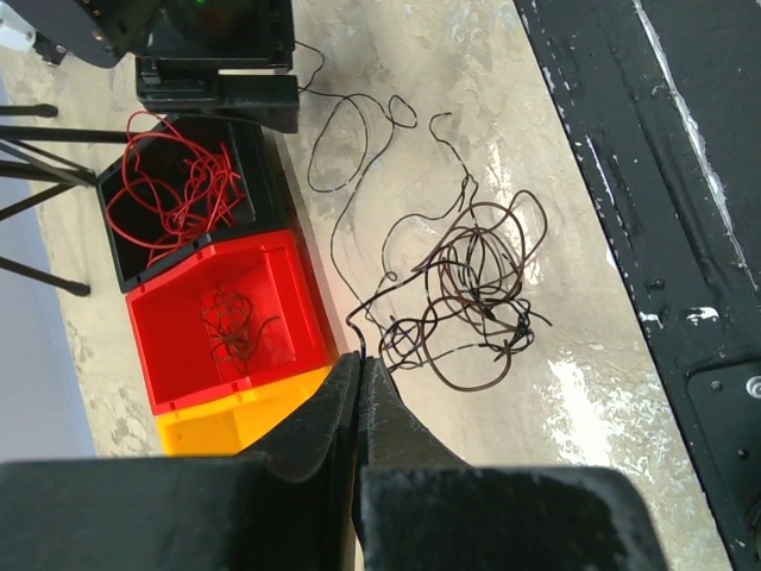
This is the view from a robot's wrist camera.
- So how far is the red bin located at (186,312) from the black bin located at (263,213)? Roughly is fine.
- Roughly 16 centimetres in a straight line.
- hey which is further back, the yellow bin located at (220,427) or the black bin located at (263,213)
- The yellow bin, I'd say.
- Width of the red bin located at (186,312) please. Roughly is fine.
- It's about 12 centimetres across.
